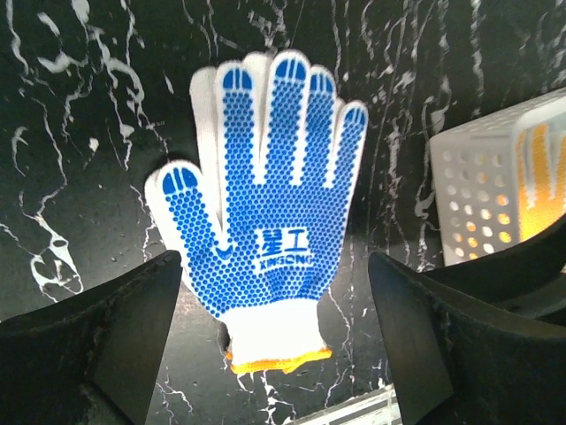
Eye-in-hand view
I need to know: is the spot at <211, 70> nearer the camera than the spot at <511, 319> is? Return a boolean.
False

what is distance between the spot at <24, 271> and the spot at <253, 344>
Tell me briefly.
roughly 156 millimetres

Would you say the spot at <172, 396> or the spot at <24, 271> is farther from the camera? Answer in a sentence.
I think the spot at <172, 396>.

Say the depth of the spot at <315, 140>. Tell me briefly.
Close to 247 millimetres.

